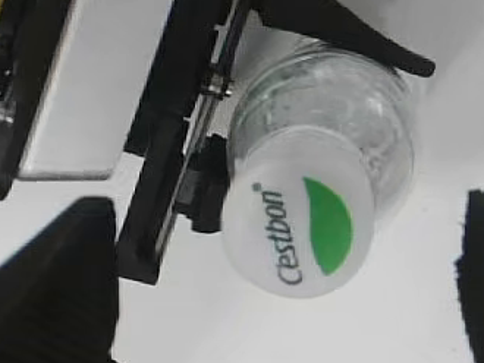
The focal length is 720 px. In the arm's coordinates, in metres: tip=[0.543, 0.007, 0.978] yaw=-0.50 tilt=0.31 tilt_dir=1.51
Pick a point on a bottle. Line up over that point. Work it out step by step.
Bottle: pixel (319, 150)
Where the gripper would land: (306, 201)
Gap right in the picture ≈ 0.002 m
Gap up in the picture ≈ 0.009 m
Picture right, in the arm's axes = (cos(yaw), sin(yaw)) = (cos(-0.50), sin(-0.50)) = (0.878, -0.479)
Picture up, in the arm's axes = (-sin(yaw), cos(yaw)) = (0.479, 0.878)
Move = gap right × picture right + gap up × picture up = 0.002 × (0.878, -0.479) + 0.009 × (0.479, 0.878) = (0.006, 0.007) m
Goal = tip + move = (0.543, 0.007) + (0.006, 0.007) = (0.549, 0.014) m
Length of the move = √(0.006² + 0.007²) = 0.009 m
Lined up to begin with (within 0.02 m)? 0.009 < 0.02, so yes
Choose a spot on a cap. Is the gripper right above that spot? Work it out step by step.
Cap: pixel (299, 212)
Where the gripper would land: (306, 201)
Gap right in the picture ≈ -0.002 m
Gap up in the picture ≈ -0.002 m
Picture right, in the arm's axes = (cos(yaw), sin(yaw)) = (cos(-0.50), sin(-0.50)) = (0.878, -0.479)
Picture up, in the arm's axes = (-sin(yaw), cos(yaw)) = (0.479, 0.878)
Move = gap right × picture right + gap up × picture up = -0.002 × (0.878, -0.479) + (-0.002) × (0.479, 0.878) = (-0.003, -0.001) m
Goal = tip + move = (0.543, 0.007) + (-0.003, -0.001) = (0.540, 0.006) m
Length of the move = √((-0.003)² + (-0.001)²) = 0.003 m
Lined up (within 0.02 m)? 0.003 < 0.02, so yes
